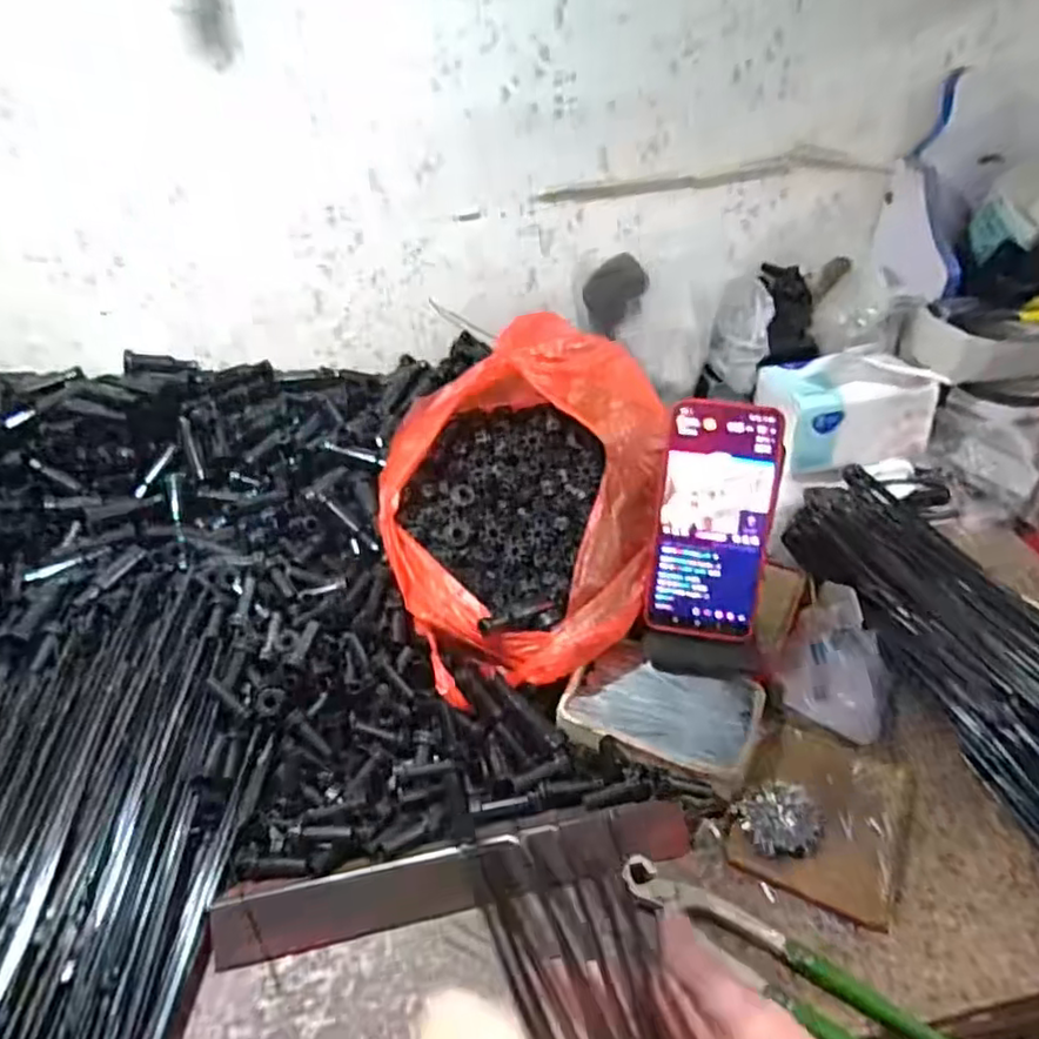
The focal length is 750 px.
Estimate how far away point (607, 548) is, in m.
0.500
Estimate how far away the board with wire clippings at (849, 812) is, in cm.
48.5
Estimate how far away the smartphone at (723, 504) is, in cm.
51.7
